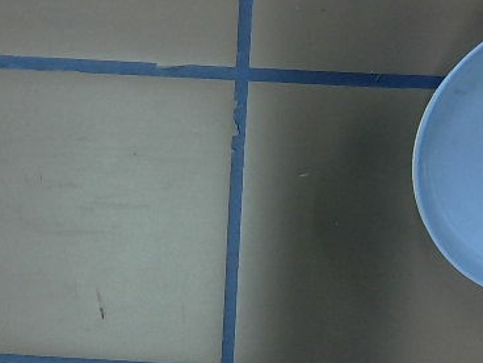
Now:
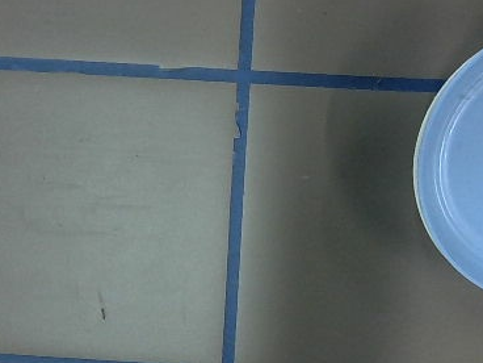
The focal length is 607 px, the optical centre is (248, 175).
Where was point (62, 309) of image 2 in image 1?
[60, 309]
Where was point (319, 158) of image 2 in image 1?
[318, 155]
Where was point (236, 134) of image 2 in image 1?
[235, 132]
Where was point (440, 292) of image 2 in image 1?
[439, 289]
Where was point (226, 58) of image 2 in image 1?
[224, 55]
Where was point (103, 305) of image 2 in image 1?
[101, 304]
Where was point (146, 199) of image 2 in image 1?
[144, 197]
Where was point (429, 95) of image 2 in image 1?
[428, 91]
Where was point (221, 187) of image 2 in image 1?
[219, 185]
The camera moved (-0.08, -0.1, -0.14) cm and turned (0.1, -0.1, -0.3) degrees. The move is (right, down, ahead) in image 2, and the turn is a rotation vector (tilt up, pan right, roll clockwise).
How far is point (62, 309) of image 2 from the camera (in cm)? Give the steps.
In image 1: (60, 309)
Lens distortion: small
With the camera's turn undone = (60, 309) rotated by (-0.1, 0.1, 0.3) degrees = (60, 309)
Disparity in x = 60 - 62 = -2 px, too small to triangulate
Depth by eye ≈ 49.4 cm
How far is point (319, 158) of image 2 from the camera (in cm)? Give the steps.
In image 1: (318, 155)
Lens distortion: small
With the camera's turn undone = (318, 155) rotated by (-0.1, 0.1, 0.3) degrees = (319, 156)
Disparity in y = 156 - 158 = -2 px, too small to triangulate
Depth by eye ≈ 46.7 cm
